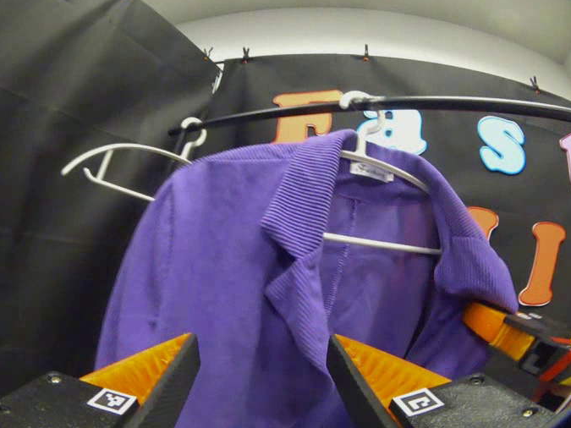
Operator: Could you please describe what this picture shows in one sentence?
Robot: A purple garment with a ribbed collar hangs on a white hanger from a dark rod, next to an empty white hanger, in front of a black backdrop with colourful letters, with orange and black gripper fingers in the foreground.
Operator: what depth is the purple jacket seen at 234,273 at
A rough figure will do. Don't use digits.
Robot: twenty-four centimetres
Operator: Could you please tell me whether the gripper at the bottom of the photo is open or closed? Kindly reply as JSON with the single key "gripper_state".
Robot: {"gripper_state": "open"}
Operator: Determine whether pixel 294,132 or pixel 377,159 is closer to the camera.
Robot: pixel 377,159
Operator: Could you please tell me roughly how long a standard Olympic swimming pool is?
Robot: A standard Olympic swimming pool is 50 metres long.
